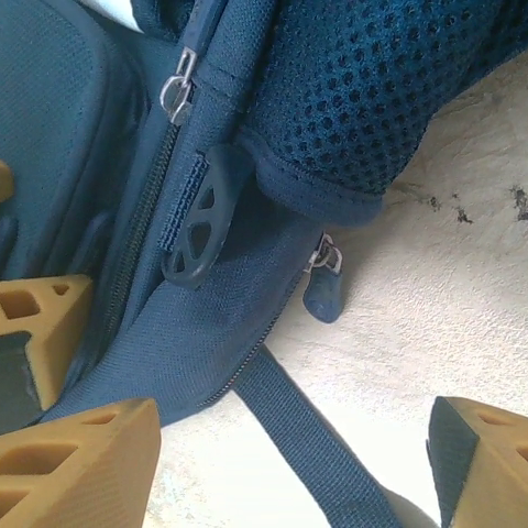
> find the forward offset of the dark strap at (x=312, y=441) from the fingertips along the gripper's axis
42 millimeters.
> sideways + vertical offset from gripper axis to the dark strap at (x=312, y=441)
Right: 6 millimeters / down: 57 millimeters.
